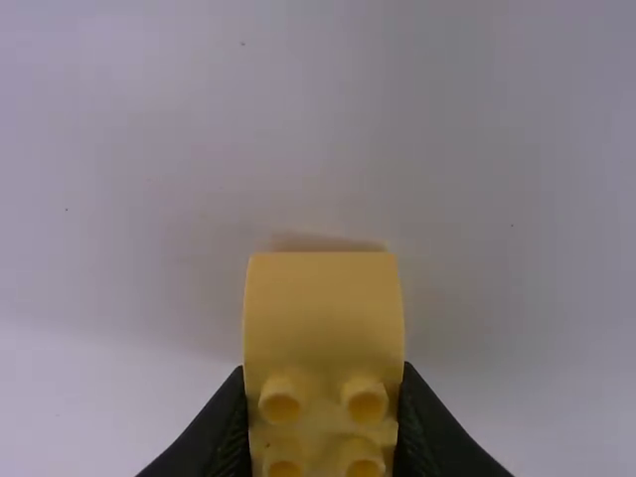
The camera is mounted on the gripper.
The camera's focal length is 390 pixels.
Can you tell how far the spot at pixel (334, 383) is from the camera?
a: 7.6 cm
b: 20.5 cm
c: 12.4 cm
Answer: a
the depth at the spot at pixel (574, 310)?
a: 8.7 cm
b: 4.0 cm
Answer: a
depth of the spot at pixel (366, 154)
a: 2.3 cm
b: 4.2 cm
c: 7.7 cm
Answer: c
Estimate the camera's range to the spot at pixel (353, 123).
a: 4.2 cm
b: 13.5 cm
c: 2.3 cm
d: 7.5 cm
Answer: d
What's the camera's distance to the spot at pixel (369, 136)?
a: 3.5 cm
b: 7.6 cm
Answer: b
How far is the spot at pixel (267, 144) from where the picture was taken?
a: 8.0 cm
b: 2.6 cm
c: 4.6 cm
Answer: a
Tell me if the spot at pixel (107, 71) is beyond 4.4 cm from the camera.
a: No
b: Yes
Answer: b
